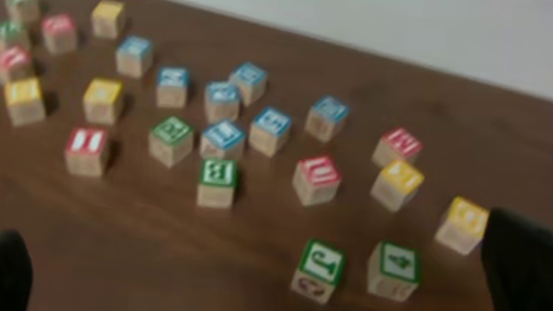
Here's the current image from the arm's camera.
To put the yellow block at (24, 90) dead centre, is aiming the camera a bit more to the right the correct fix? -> no
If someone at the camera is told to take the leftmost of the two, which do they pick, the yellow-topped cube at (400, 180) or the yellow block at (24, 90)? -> the yellow block
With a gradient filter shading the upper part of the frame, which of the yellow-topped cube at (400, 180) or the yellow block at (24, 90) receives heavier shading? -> the yellow block
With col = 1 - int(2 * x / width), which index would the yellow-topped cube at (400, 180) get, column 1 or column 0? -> column 0
